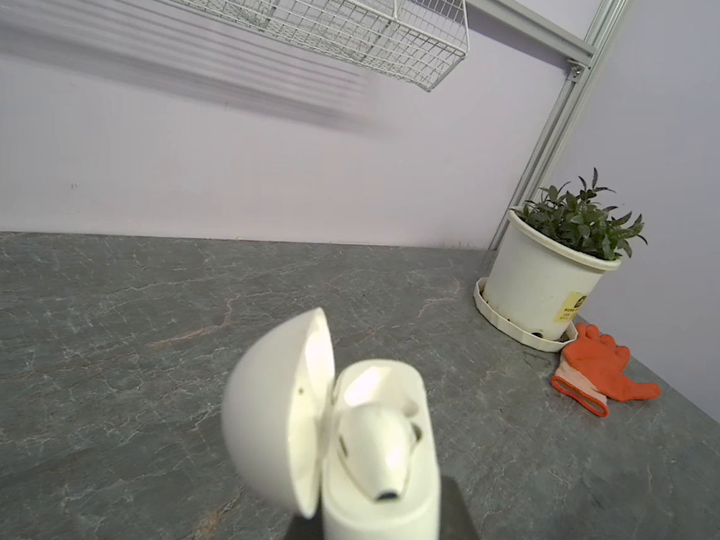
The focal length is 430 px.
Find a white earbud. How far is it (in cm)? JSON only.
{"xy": [377, 437], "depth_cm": 7.1}
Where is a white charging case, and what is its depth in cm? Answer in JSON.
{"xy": [285, 394], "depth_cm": 7.4}
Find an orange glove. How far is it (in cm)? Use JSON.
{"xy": [596, 355], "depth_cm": 61.0}
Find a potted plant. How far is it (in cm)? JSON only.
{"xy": [566, 243], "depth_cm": 57.1}
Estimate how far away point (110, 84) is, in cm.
46.7
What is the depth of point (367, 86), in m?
0.63
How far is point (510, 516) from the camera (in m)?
0.35
